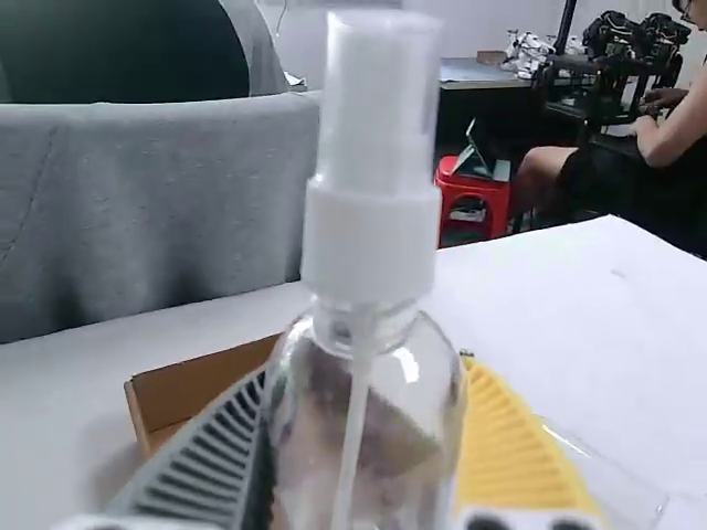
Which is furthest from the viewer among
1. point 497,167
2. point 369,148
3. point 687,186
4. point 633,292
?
point 497,167

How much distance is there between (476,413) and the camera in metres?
0.130

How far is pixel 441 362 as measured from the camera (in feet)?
0.426

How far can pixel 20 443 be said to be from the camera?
343 mm

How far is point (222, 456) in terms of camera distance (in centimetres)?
11.5

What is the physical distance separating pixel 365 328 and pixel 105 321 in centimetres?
40.9

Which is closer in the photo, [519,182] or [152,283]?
[152,283]

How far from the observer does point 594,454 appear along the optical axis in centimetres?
34.6

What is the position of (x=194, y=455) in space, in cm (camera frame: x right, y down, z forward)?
(-3.6, 4.3, 11.3)

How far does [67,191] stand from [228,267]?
0.499 ft

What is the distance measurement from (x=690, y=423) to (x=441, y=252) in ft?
0.949

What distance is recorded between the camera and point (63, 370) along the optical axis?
1.323ft

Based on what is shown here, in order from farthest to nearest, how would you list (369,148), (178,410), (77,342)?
(77,342) → (178,410) → (369,148)

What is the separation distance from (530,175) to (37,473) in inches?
58.90

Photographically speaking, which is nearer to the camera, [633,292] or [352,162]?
[352,162]

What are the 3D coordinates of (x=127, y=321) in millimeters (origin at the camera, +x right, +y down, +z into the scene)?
(-207, 51, 456)

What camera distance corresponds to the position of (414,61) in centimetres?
10.3

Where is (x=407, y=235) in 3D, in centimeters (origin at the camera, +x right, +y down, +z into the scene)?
(1.2, -0.7, 11.3)

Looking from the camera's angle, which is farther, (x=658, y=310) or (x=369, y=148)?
(x=658, y=310)

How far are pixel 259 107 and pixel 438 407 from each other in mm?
368

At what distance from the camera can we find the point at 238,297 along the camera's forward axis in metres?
0.493

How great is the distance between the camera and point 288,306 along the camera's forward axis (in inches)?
19.03

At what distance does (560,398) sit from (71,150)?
1.386 feet
